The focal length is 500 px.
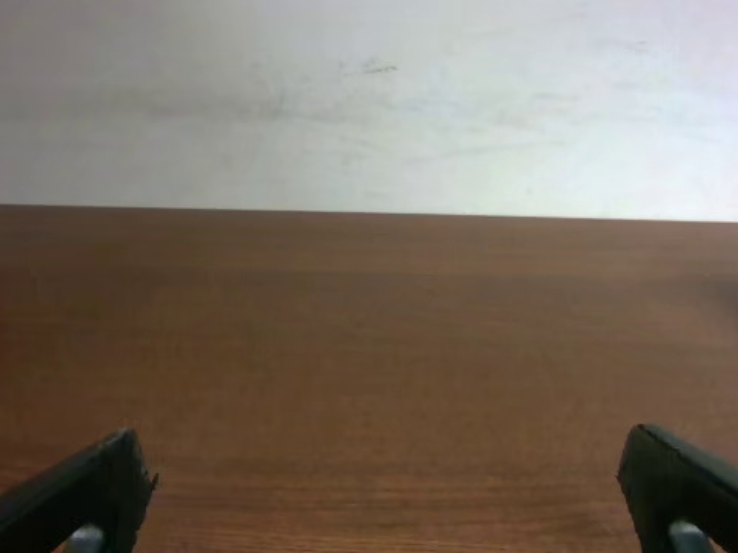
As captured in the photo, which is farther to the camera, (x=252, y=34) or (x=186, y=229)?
(x=186, y=229)

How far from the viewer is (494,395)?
13.71 inches

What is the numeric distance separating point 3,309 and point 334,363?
306mm

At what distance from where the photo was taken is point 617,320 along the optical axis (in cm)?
42.5

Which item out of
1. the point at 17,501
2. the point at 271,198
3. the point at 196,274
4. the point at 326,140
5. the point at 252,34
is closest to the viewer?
the point at 17,501

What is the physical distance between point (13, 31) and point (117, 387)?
44.8cm

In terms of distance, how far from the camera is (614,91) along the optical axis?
535 millimetres

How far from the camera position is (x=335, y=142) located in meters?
0.590

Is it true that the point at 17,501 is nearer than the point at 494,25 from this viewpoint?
Yes

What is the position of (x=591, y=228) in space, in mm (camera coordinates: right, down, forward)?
(267, -58, 586)

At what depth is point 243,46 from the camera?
0.544 meters

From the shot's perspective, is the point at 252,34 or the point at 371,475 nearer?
the point at 371,475

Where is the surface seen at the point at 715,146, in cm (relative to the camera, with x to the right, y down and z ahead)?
(40.1, -15.0, 55.5)

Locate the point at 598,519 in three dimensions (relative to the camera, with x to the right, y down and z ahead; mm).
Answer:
(125, 133, 264)

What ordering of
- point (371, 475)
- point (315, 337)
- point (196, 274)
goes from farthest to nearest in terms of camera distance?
point (196, 274) → point (315, 337) → point (371, 475)

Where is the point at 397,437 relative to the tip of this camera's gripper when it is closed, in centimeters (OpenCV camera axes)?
(1.5, 6.9, 22.3)

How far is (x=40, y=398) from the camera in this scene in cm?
35.5

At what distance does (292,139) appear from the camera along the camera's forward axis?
1.941 feet

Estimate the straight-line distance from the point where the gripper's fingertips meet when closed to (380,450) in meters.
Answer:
0.227

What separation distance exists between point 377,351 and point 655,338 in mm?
231

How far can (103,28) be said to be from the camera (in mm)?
546

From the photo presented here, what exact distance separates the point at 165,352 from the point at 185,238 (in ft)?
0.681

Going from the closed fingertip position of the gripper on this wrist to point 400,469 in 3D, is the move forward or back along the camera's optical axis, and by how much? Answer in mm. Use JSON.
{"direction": "forward", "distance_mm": 202}

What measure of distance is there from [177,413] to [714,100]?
61.5cm

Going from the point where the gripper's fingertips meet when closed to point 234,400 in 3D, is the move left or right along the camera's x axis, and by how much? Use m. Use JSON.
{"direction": "left", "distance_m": 0.096}

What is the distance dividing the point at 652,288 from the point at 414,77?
33.0 cm

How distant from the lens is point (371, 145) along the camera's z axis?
1.931 ft
